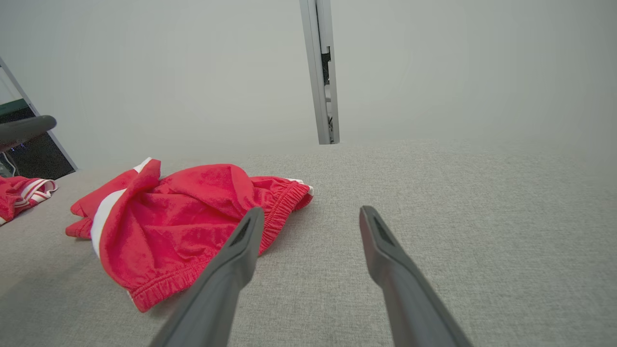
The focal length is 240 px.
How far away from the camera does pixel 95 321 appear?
0.629 ft

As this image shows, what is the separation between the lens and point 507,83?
576 mm

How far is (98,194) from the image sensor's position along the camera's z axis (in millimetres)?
287

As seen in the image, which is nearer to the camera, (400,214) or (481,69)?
(400,214)

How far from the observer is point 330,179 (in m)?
0.316

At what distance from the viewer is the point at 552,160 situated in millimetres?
305

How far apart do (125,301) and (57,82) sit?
0.931m

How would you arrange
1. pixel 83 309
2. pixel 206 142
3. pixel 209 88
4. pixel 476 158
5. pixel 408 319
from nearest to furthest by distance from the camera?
1. pixel 408 319
2. pixel 83 309
3. pixel 476 158
4. pixel 209 88
5. pixel 206 142

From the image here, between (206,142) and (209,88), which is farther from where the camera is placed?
(206,142)

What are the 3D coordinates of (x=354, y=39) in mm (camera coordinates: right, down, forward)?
(114, -375, 578)

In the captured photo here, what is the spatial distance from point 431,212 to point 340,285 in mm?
125

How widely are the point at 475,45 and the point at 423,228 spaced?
0.573 meters

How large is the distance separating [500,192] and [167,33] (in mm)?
801

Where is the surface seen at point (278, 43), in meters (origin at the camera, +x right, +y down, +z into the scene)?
(-0.074, -0.378, 0.599)

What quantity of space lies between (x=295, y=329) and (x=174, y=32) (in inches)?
29.89

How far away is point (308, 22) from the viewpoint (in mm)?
570

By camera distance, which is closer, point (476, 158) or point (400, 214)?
point (400, 214)

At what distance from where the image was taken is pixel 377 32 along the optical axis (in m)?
0.562

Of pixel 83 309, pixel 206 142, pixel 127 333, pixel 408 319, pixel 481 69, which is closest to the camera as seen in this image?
pixel 408 319

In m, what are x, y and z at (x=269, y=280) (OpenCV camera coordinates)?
(-0.032, 0.074, 0.200)

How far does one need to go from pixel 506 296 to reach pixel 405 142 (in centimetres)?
29.0

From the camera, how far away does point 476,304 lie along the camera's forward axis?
164mm

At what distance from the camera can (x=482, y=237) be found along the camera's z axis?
8.23 inches
